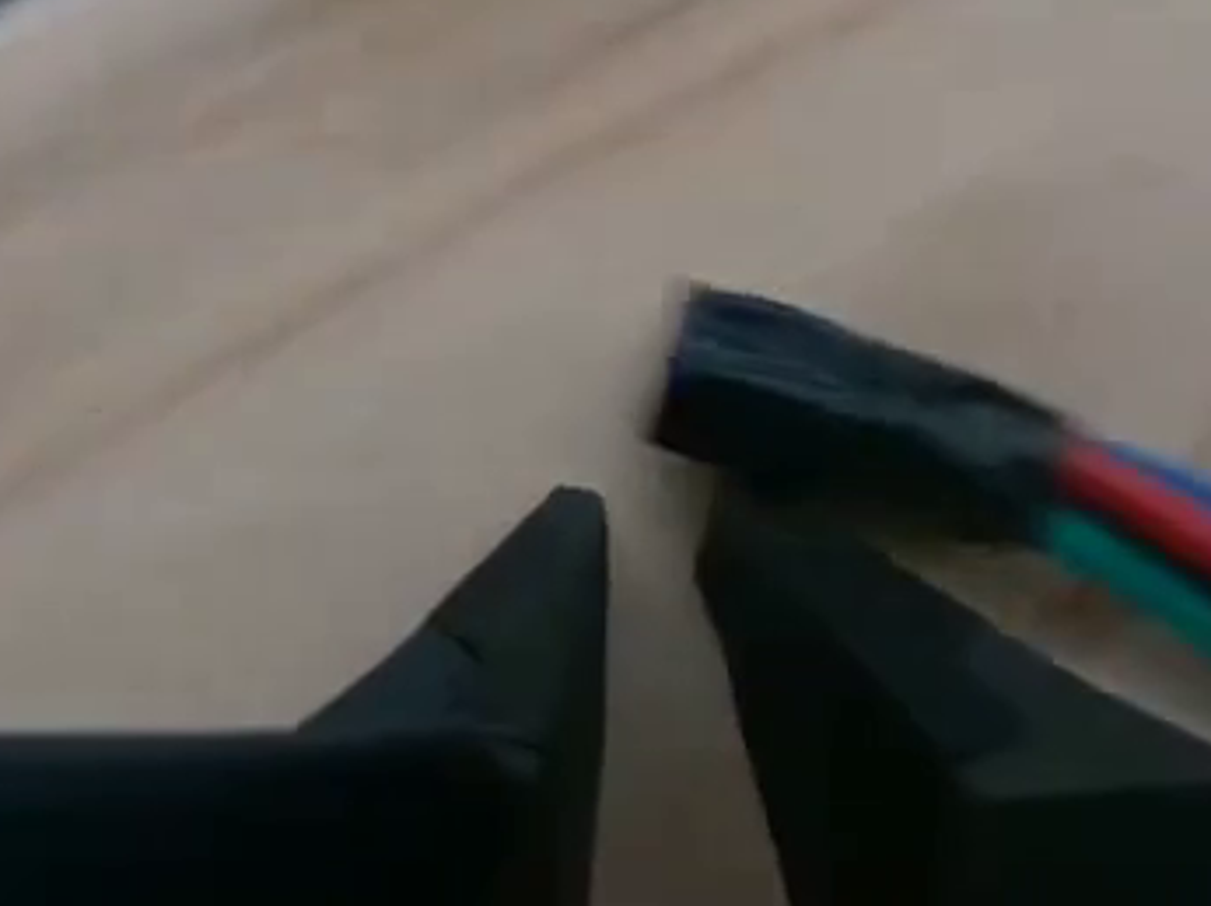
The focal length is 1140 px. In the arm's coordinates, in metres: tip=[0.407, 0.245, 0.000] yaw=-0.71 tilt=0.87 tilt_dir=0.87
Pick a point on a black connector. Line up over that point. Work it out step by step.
Black connector: pixel (831, 414)
Where the gripper would land: (660, 523)
Gap right in the image ≈ 0.015 m
Gap up in the image ≈ 0.007 m
Image right, in the arm's axes = (cos(yaw), sin(yaw)) = (cos(-0.71), sin(-0.71)) = (0.758, -0.652)
Image up, in the arm's axes = (-sin(yaw), cos(yaw)) = (0.652, 0.758)
Move = gap right × image right + gap up × image up = 0.015 × (0.758, -0.652) + 0.007 × (0.652, 0.758) = (0.016, -0.004) m
New position = tip + move = (0.407, 0.245) + (0.016, -0.004) = (0.423, 0.241) m
Distance to move = √(0.016² + (-0.004)²) = 0.016 m
Lined up before moving (within 0.02 m)? 0.016 < 0.02, so yes
